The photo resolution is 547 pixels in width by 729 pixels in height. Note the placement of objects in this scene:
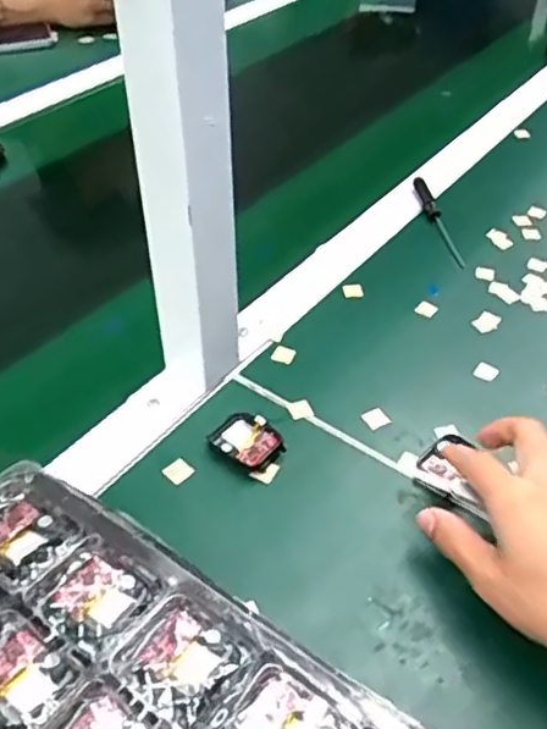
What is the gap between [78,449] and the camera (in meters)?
0.506

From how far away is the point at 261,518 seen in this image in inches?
18.15

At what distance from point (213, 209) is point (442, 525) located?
23.0cm

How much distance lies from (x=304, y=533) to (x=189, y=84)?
10.49 inches

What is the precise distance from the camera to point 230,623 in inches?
13.39

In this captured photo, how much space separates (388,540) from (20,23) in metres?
0.898

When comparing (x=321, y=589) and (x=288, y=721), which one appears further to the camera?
(x=321, y=589)

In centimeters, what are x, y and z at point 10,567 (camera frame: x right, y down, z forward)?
(-12.9, 10.0, 36.7)

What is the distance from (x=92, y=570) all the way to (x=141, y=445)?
0.150 meters

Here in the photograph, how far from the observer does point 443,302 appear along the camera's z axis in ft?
2.014

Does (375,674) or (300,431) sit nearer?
(375,674)

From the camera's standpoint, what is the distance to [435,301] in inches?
24.32

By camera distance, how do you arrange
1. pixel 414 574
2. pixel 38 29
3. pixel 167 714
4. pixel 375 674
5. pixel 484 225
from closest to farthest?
pixel 167 714 < pixel 375 674 < pixel 414 574 < pixel 484 225 < pixel 38 29

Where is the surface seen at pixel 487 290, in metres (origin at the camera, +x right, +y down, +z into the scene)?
(0.187, -0.065, 0.628)

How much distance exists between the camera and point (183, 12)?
356mm

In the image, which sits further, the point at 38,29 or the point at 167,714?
the point at 38,29

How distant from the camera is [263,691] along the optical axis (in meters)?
0.319

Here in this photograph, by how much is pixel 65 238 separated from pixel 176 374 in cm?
106.9

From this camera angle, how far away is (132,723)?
12.18 inches

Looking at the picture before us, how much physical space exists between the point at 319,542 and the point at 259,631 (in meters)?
0.125

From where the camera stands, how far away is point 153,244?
1.526 feet

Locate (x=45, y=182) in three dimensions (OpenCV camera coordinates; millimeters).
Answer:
(-418, -335, 1382)

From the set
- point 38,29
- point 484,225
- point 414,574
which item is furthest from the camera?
point 38,29
